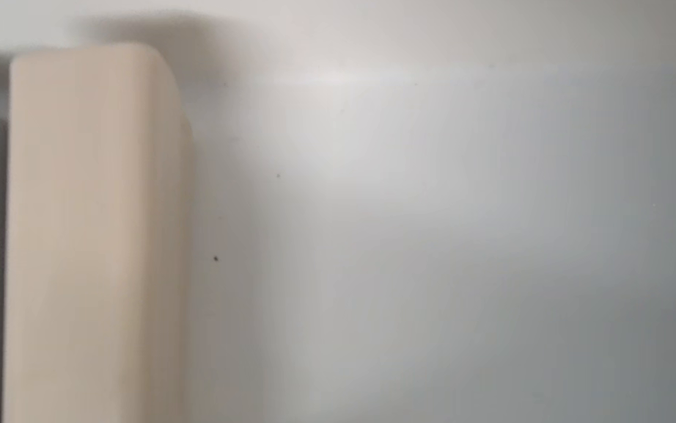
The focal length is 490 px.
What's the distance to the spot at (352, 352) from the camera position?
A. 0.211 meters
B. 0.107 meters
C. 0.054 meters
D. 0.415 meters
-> B
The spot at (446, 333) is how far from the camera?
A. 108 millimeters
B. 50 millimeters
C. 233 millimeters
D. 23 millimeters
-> A
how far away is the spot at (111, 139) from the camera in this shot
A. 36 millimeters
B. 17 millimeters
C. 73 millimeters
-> C
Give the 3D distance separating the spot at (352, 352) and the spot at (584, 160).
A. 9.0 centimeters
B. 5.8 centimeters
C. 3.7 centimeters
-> B
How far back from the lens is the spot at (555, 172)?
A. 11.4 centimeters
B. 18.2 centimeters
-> A
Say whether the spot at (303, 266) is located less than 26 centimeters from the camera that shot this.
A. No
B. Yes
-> B
